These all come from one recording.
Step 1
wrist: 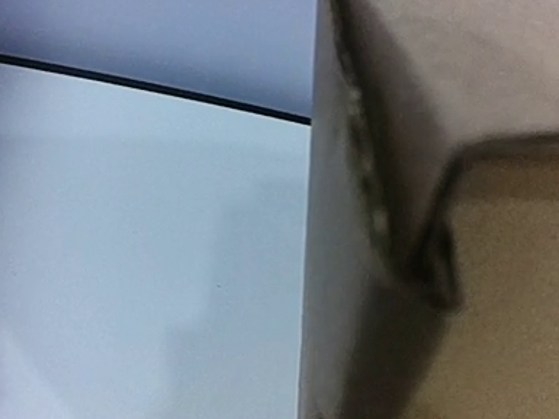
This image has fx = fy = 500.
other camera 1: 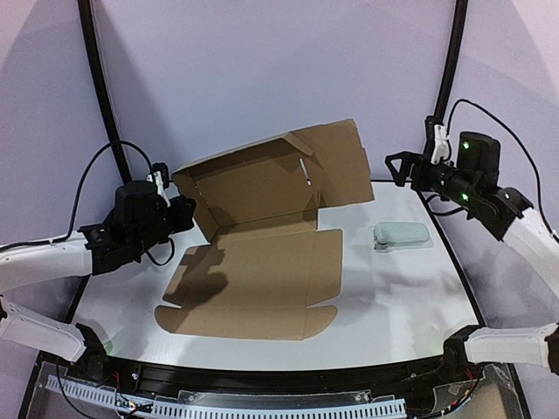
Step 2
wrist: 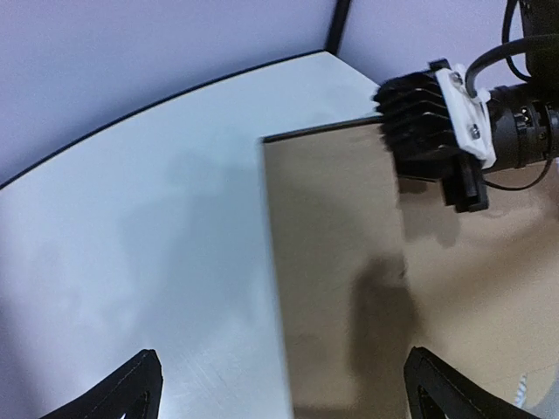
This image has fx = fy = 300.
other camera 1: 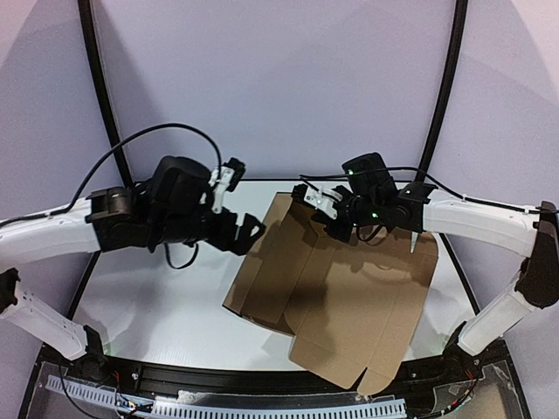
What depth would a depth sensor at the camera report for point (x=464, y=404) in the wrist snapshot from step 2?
5.3cm or so.

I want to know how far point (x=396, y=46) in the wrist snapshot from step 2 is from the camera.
The camera is 61.3cm from point (x=396, y=46) in the wrist snapshot from step 2.

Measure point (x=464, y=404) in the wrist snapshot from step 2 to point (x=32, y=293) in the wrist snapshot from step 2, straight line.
The distance is about 47.9cm.

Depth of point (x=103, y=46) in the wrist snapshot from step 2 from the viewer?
Depth: 41.2cm.

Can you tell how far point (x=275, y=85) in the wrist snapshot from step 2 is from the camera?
I'd say 61.6cm.

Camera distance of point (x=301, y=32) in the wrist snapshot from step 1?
That's 51.9cm.

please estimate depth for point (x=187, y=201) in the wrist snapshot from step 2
About 43.3cm from the camera.

